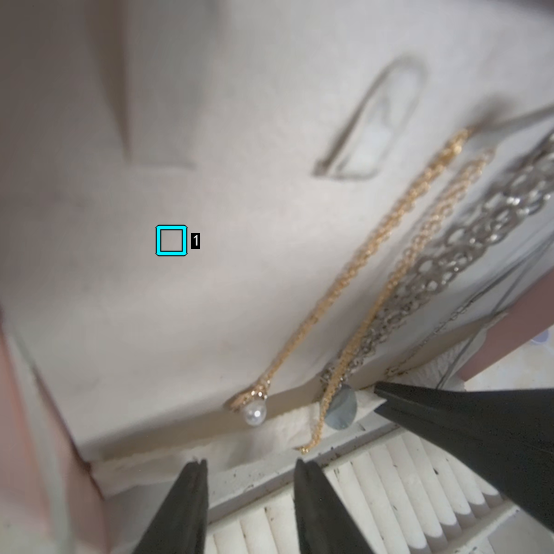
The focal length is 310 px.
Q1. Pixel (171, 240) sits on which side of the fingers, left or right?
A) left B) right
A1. A) left

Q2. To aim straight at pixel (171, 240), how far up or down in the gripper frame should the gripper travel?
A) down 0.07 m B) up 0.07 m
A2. B) up 0.07 m

